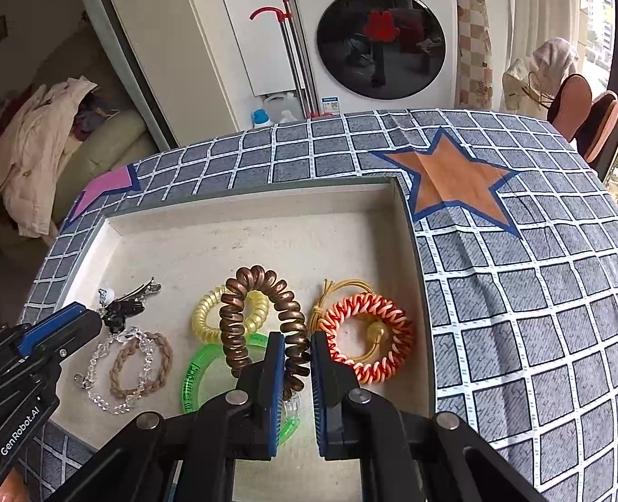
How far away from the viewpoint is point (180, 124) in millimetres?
923

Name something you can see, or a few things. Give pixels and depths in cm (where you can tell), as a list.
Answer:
- brown coil band (255, 319)
- green bangle (200, 366)
- tray (413, 277): 16.2 cm

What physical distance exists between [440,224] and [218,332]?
0.180 metres

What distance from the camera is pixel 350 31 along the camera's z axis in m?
0.842

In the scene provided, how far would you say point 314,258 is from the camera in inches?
8.34

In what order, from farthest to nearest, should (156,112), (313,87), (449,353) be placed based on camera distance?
1. (313,87)
2. (156,112)
3. (449,353)

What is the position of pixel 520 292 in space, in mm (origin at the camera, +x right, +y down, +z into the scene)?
(153, 27, 167)

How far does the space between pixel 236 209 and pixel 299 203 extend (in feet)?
0.180

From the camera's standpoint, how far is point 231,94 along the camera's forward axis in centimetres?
89.1

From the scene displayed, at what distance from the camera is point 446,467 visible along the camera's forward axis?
0.046 metres

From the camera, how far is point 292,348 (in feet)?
0.379

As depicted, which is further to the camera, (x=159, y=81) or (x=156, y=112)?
(x=156, y=112)

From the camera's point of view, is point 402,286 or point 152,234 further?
point 152,234

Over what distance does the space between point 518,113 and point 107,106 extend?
1.493 m

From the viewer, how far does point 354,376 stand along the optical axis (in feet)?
0.288

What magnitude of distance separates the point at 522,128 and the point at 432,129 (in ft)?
0.489

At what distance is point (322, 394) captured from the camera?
77mm

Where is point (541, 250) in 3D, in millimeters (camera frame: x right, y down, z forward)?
(191, -4, 181)
